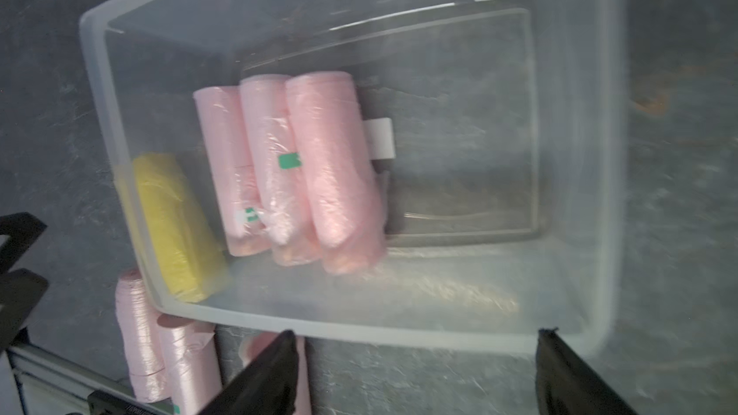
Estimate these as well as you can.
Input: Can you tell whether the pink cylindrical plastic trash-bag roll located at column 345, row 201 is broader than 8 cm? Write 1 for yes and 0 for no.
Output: 0
